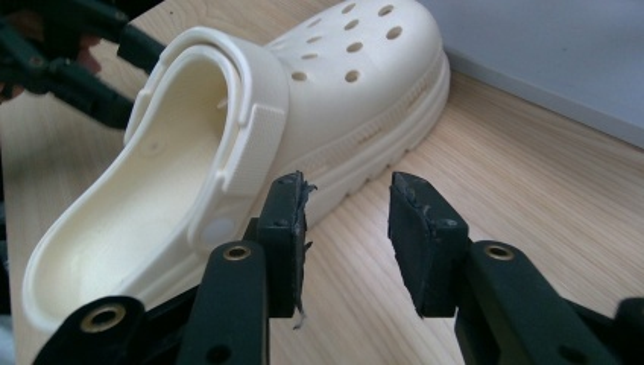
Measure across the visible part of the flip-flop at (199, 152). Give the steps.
True size ≈ 23.3 cm
Edges: (46, 233), (436, 29)
Size in pixels = √((436 − 46)² + (233 − 29)²) = 440 px
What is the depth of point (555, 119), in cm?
19.3
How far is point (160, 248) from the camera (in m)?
0.139
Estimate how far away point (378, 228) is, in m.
0.183
